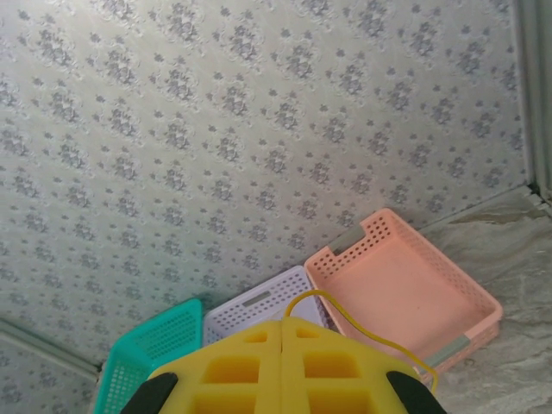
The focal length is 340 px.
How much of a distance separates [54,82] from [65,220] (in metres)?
0.274

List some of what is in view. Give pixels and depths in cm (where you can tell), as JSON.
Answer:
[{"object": "thin yellow cable", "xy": [310, 292]}, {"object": "peach plastic basket", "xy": [405, 285], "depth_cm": 63.4}]

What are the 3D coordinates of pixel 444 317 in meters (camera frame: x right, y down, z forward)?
(0.280, 0.185, 0.559)

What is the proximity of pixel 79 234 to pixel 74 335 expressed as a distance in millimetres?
383

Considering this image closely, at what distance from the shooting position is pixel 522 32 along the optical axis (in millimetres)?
491

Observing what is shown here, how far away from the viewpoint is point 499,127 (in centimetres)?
59.4

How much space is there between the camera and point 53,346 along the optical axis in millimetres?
887

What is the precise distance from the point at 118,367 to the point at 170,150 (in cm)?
52.9

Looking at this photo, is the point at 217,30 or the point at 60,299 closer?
the point at 217,30

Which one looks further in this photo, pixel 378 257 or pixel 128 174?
pixel 378 257

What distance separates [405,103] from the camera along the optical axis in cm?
55.3

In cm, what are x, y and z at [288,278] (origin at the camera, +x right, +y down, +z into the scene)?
(2.4, 14.8, 70.5)

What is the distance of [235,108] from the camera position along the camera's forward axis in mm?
538

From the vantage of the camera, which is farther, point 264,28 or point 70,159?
point 70,159

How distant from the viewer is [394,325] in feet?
1.947

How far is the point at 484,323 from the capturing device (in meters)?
0.451

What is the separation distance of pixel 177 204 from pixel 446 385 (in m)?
0.541

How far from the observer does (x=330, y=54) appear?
0.499m
